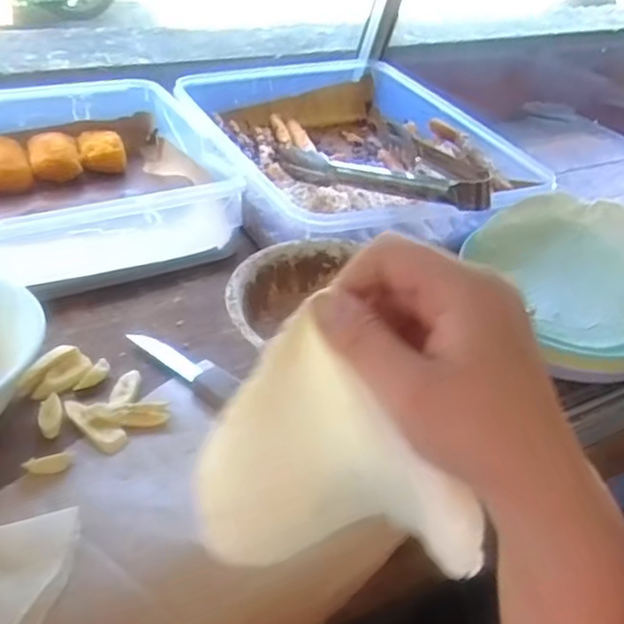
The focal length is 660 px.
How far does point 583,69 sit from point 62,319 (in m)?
0.807

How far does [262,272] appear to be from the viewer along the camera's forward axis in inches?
19.71

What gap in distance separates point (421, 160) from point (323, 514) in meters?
0.416

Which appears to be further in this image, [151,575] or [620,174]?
[620,174]

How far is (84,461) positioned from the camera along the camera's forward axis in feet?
1.344

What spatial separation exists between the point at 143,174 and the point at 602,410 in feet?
1.678

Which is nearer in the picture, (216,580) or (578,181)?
(216,580)

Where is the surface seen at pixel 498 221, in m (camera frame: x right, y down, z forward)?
(0.165, -0.080, 0.582)

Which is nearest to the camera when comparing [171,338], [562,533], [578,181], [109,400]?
[562,533]

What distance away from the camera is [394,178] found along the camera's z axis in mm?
569

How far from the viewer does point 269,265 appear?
0.503 meters

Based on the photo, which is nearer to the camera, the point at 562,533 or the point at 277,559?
the point at 562,533

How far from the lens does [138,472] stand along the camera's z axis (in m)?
0.403

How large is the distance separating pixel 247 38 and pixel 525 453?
78.2 centimetres

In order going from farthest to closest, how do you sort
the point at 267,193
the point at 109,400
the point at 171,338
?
the point at 267,193 > the point at 171,338 > the point at 109,400

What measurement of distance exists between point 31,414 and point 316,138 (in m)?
0.526

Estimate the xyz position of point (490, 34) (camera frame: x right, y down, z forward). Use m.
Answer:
(0.268, -0.419, 0.993)

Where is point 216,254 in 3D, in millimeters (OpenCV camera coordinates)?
(-86, -52, 594)

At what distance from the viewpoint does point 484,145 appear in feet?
2.236

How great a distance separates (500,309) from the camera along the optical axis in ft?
0.774

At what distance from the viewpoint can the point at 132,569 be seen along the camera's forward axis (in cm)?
35.2

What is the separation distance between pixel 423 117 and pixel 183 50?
305 millimetres

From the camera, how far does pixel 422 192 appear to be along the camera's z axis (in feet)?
1.806
